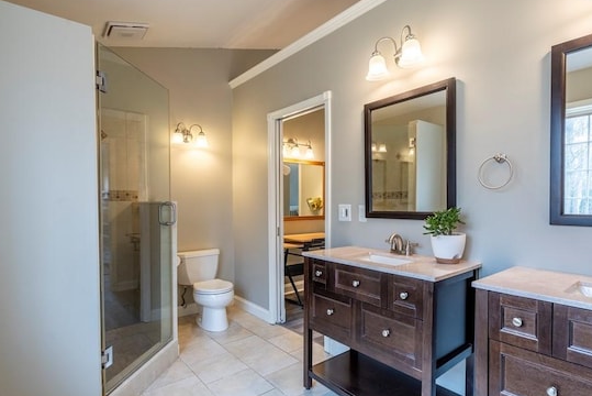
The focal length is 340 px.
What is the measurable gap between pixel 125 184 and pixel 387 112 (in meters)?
1.86

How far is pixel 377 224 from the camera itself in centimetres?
232

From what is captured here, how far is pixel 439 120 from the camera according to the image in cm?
193

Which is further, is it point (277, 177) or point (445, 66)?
point (277, 177)

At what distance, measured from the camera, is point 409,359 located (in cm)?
155

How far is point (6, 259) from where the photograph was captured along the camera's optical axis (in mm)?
1605

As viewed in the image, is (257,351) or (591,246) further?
(257,351)

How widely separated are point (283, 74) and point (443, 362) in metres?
2.65

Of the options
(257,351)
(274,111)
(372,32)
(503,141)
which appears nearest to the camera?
(503,141)

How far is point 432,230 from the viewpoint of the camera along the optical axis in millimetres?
1776

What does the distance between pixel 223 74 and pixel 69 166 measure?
2.52m

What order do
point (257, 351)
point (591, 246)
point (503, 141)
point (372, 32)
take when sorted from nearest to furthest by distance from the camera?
point (591, 246) → point (503, 141) → point (372, 32) → point (257, 351)

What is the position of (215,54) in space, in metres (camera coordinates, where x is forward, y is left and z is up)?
(3.84, 0.89, 1.60)

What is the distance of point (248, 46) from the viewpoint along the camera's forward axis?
388 centimetres

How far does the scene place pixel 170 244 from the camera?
2.77 m

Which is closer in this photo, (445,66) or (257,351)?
(445,66)

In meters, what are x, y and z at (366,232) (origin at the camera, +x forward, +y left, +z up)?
(2.40, -0.51, -0.25)

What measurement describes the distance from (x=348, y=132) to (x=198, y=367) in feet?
6.78

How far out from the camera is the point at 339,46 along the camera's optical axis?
8.42 ft

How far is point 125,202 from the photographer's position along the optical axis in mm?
2408

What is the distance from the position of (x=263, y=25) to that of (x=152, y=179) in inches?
71.0

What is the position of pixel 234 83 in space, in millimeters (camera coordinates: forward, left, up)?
(3871, 686, 1299)

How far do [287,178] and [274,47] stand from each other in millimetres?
1585
